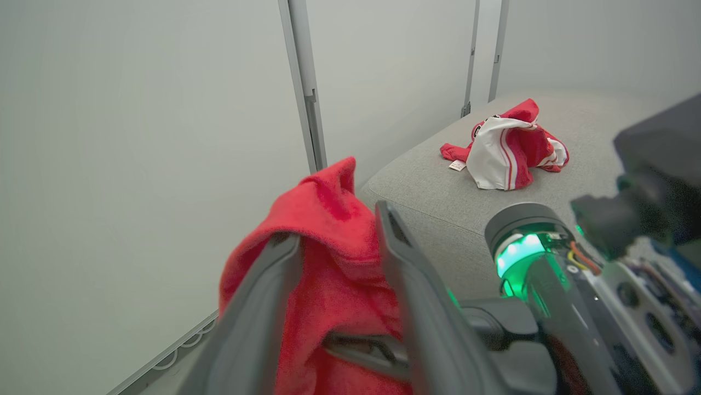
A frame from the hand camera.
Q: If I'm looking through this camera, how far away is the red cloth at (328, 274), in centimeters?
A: Looks like 10.8 cm.
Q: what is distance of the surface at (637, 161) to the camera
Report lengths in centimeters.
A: Roughly 5.7 cm from the viewpoint.
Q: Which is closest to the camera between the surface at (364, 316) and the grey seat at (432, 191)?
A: That would be the surface at (364, 316).
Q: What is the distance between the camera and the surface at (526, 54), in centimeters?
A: Roughly 122.7 cm from the viewpoint.
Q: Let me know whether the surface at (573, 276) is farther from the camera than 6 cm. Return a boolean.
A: true
